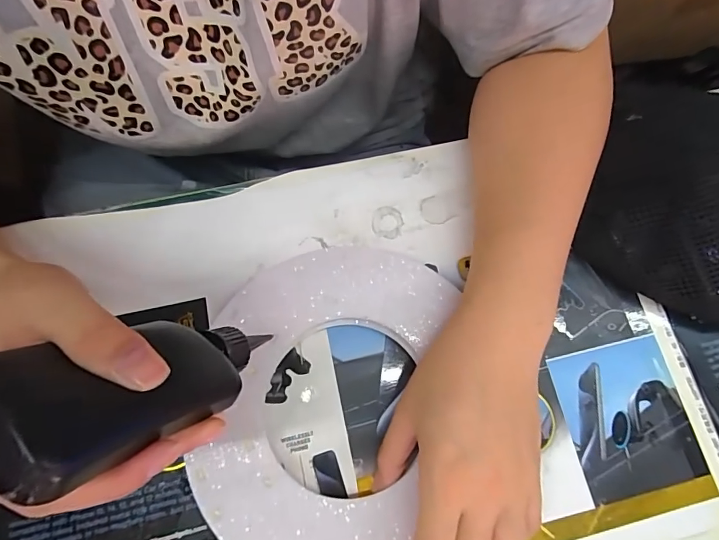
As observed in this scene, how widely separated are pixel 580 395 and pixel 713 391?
0.090 metres

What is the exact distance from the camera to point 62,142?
44.4 centimetres

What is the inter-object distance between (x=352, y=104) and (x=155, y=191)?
202 mm

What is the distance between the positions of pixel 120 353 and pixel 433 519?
0.516ft

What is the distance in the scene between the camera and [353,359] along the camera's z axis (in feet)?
0.964

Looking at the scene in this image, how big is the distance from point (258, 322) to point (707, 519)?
11.94 inches

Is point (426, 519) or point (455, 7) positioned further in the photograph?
point (455, 7)

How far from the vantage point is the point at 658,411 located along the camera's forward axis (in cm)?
27.7

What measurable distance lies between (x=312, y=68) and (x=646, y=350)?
0.298 metres

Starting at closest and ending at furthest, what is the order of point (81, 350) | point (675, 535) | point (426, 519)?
point (81, 350) < point (426, 519) < point (675, 535)

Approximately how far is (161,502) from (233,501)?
5.3cm

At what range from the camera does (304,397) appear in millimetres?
289

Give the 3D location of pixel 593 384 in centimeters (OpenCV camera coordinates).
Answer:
(15.6, 7.6, 28.3)

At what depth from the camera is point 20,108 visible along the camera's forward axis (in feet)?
1.351

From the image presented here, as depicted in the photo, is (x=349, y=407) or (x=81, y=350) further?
(x=349, y=407)

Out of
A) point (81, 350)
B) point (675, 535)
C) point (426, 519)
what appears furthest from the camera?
point (675, 535)

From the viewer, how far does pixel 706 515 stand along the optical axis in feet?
0.864

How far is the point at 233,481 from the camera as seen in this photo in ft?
0.849

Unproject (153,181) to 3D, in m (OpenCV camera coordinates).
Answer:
(-0.192, -0.084, 0.412)

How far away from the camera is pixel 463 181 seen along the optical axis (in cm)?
32.0

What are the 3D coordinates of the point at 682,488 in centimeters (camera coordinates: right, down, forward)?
(20.3, 13.6, 26.8)

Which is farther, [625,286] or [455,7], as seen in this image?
[625,286]

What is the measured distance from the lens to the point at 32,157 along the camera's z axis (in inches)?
16.60
